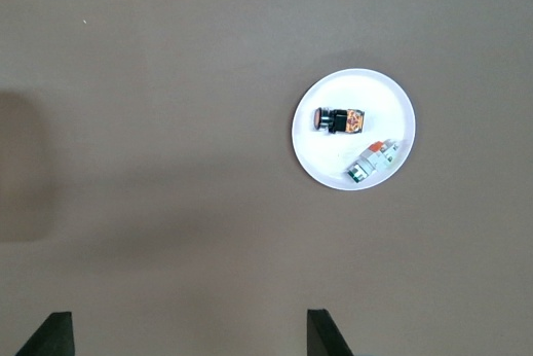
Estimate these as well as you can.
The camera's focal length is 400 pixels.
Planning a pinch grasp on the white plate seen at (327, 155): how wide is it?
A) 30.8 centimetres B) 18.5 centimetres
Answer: B
